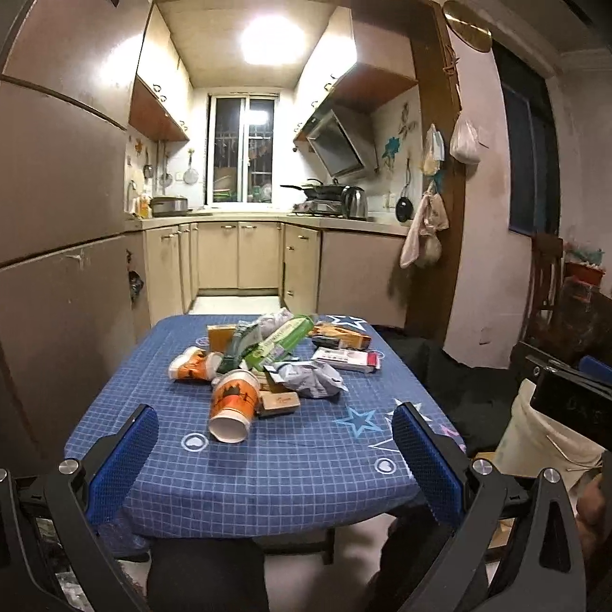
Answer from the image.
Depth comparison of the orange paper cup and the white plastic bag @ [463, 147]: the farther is the white plastic bag.
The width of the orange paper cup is 62 mm.
